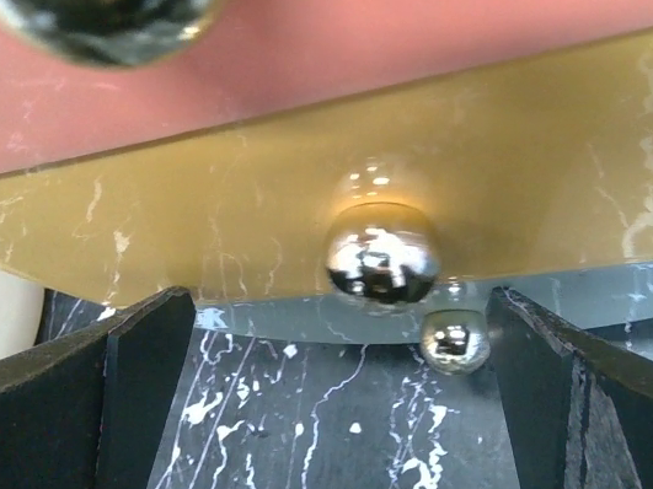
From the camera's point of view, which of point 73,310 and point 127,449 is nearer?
point 127,449

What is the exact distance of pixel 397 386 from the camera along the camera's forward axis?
230 mm

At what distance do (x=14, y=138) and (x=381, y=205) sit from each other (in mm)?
65

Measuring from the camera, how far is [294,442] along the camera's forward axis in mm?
239

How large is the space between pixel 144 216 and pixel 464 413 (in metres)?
0.16

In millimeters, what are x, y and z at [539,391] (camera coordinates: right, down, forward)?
(44, 30, 106)

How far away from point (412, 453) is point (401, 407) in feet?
0.06

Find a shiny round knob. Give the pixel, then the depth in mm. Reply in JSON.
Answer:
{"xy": [379, 254], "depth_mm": 98}

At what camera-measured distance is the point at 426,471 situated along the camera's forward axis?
0.697ft

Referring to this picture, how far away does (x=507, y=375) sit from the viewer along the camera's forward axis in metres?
0.13

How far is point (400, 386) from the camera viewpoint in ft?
0.75

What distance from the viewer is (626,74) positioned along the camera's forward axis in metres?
0.07

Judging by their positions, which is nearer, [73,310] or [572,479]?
[572,479]

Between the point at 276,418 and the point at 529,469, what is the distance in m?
0.15

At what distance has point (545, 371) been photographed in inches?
4.06

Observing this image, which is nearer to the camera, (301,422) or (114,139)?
(114,139)

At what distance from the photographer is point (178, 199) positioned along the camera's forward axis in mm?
107

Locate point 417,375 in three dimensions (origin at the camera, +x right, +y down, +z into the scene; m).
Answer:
(0.040, 0.056, 0.228)
